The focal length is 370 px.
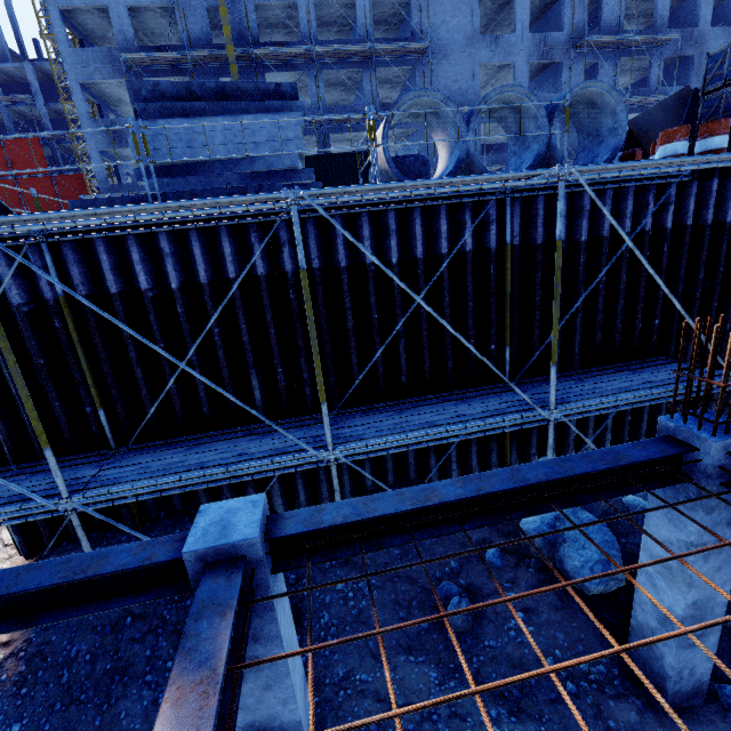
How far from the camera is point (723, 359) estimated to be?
8.95 metres

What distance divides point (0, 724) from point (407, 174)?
12436mm

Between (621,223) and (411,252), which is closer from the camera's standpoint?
(411,252)

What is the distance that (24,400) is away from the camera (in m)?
5.00

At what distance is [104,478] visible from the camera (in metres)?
6.05

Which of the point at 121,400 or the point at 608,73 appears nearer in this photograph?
the point at 121,400

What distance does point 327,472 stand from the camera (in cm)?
801

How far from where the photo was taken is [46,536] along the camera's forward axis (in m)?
7.26

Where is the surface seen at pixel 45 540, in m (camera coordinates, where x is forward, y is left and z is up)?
(7.41, 6.49, -3.55)

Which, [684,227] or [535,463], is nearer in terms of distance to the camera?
[535,463]

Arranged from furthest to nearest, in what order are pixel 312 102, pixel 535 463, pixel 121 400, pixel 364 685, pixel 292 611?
pixel 312 102 > pixel 121 400 > pixel 292 611 > pixel 364 685 > pixel 535 463

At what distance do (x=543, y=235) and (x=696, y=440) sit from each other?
497 centimetres

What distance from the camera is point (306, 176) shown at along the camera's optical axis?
9492 millimetres

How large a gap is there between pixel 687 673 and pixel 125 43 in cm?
3709

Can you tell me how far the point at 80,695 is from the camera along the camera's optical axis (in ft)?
17.2

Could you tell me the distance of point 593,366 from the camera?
838cm

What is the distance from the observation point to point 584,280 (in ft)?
25.6

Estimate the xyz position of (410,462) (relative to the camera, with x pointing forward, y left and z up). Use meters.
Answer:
(8.23, -1.02, -2.17)

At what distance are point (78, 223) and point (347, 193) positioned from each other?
3575mm

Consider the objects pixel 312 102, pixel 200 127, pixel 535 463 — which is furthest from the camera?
pixel 312 102

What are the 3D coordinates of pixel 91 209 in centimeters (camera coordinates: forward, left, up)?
(455, 341, 194)

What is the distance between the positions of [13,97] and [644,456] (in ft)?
211

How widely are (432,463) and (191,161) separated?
30.2 feet
